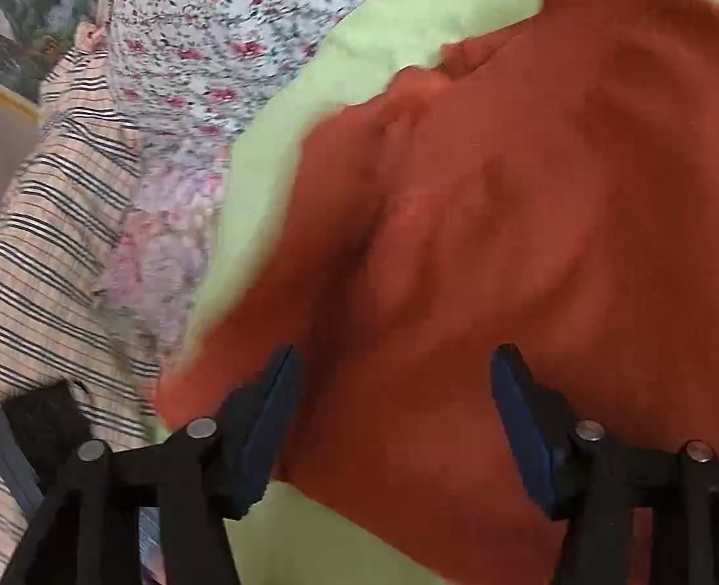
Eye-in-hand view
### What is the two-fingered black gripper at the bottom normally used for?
Grasping and picking up objects

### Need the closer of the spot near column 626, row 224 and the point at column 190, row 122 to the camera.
spot near column 626, row 224

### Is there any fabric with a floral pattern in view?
Yes, there is floral-patterned fabric in view.

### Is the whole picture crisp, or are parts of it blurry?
Parts of it are blurry, including some edges of the fabric.

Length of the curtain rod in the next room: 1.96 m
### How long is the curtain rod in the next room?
The curtain rod in the next room is 1.96 m long.

